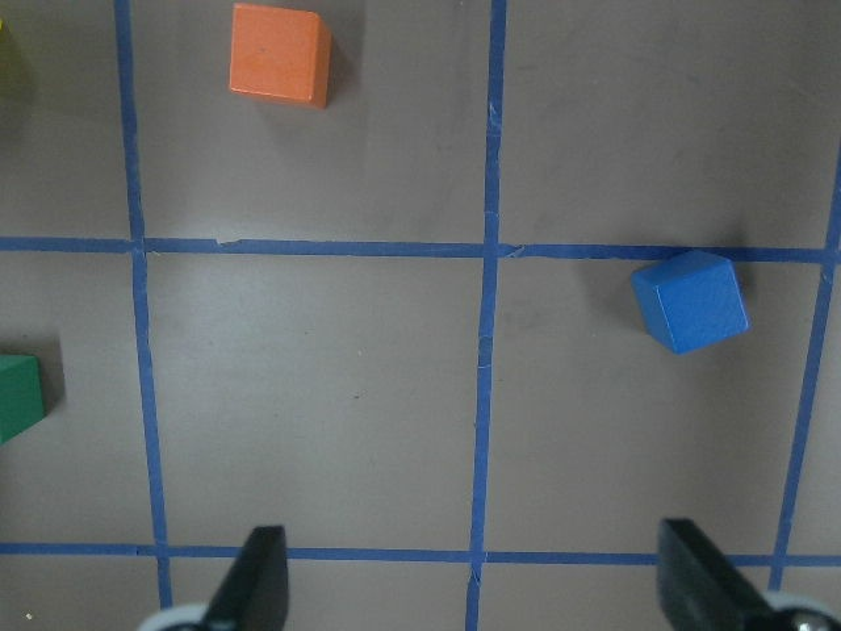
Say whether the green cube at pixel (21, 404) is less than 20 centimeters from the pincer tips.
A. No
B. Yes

A

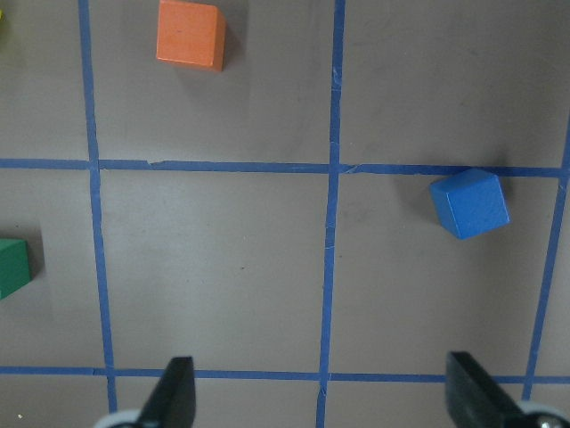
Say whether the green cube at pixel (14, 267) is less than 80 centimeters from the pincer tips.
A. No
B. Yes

B

